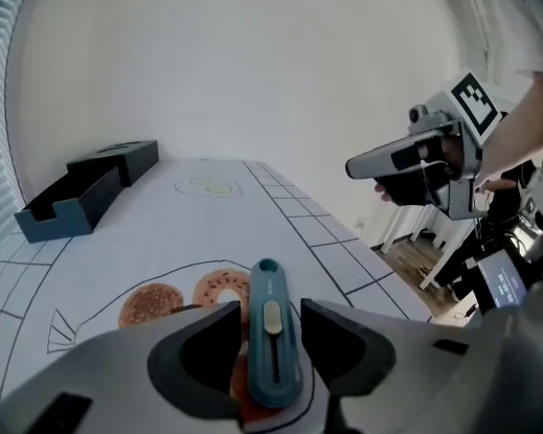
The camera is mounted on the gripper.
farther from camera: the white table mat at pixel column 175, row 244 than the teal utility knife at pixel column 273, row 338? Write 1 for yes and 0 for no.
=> 1
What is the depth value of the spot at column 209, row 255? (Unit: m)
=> 0.144 metres.
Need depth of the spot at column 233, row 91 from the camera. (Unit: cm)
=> 41.8 centimetres.
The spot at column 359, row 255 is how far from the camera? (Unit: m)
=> 0.180 metres.
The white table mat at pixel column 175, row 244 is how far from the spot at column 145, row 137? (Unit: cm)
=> 46.0 centimetres.
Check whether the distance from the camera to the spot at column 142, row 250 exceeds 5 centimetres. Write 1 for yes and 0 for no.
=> 1
